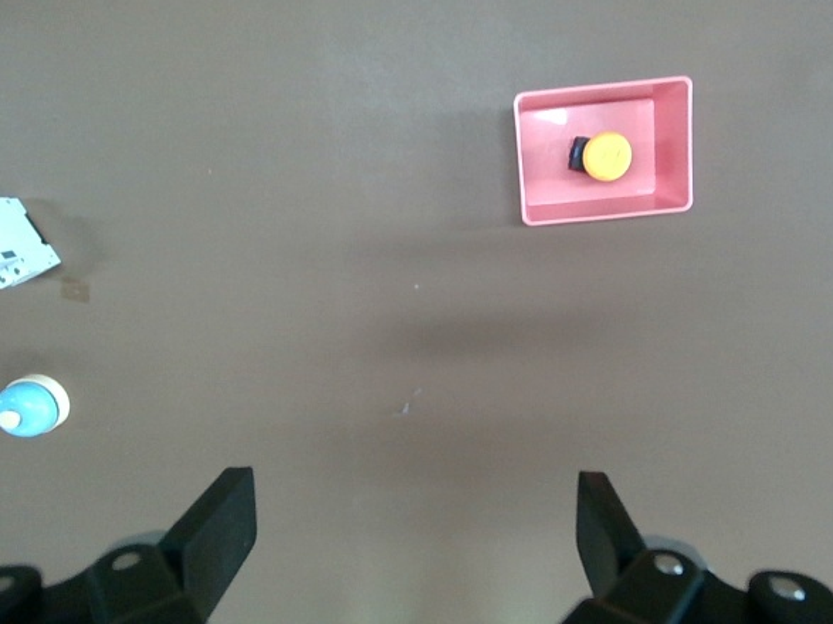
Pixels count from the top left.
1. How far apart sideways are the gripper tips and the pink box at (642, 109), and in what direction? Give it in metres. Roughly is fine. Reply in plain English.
The TCP must translate sideways to align with the pink box at (642, 109), by 0.19 m to the right.
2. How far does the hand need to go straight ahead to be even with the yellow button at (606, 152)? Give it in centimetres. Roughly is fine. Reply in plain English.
To be level with the yellow button at (606, 152), the gripper must still advance 29 cm.
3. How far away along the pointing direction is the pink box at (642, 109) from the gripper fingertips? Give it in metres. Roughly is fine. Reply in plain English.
The along-axis distance from the fingertips to the pink box at (642, 109) works out to 0.37 m.
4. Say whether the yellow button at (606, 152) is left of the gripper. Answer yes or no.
no
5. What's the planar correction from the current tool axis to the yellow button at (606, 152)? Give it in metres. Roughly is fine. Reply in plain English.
The alignment correction needed for the yellow button at (606, 152) in the gripper's own frame is 0.13 m to the right and 0.13 m up.
